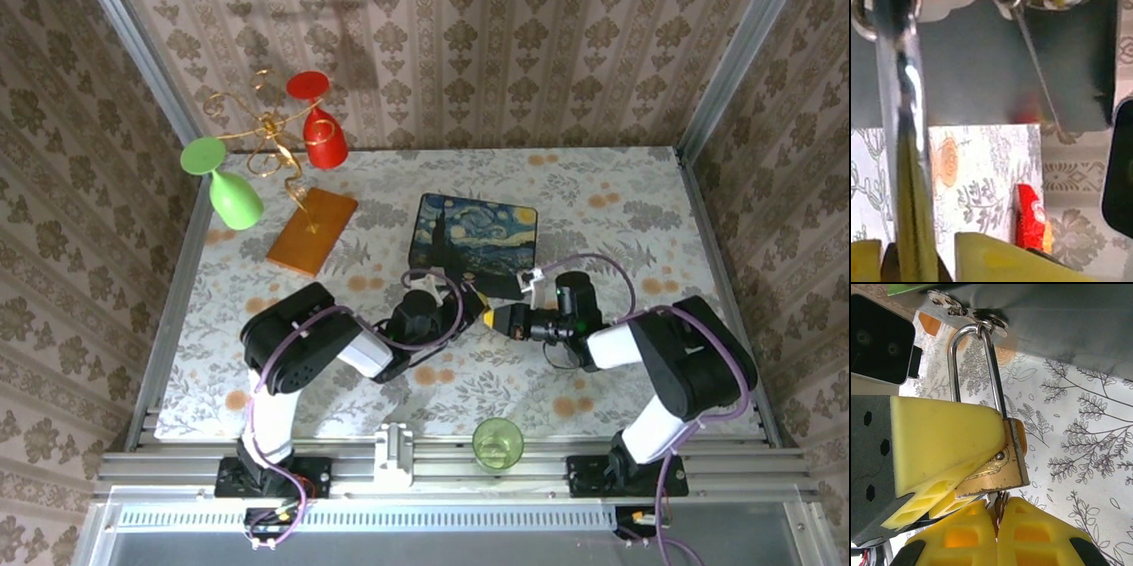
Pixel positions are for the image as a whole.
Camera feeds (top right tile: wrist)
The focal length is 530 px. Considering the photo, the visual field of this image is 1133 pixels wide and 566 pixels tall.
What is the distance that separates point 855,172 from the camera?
0.604 feet

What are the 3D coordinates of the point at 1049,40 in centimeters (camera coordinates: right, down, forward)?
(1.1, -1.9, 9.9)

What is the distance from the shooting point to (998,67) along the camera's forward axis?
115mm

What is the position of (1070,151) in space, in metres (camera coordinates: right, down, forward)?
(0.087, 0.010, 0.628)

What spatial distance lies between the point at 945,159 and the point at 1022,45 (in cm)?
17.9

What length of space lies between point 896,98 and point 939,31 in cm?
2.9

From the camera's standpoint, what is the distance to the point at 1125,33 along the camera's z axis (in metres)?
0.62

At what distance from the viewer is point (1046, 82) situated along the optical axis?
12.3 centimetres

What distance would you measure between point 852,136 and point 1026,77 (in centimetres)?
8.4

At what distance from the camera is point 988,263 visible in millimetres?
83

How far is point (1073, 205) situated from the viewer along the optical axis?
62.7cm

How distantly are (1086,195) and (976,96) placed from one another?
0.51 meters

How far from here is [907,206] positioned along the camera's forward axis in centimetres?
7.4

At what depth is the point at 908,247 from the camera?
7.4 centimetres

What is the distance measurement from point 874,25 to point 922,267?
34 mm

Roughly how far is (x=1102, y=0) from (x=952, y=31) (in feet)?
0.09

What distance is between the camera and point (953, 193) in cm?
29.1

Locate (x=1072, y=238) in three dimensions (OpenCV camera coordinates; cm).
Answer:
(8.7, 10.6, 62.6)
